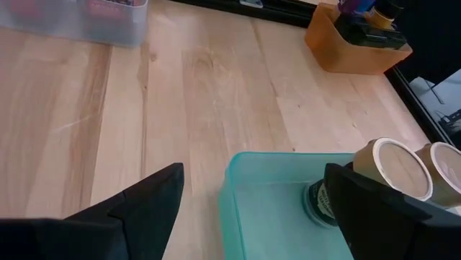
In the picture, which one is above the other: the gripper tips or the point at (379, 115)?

the point at (379, 115)

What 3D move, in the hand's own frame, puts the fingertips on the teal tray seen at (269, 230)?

right: 29 millimeters, down: 130 millimeters and forward: 99 millimeters

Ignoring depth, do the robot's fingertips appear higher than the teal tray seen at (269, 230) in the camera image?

yes

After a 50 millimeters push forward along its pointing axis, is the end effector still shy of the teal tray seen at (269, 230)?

yes

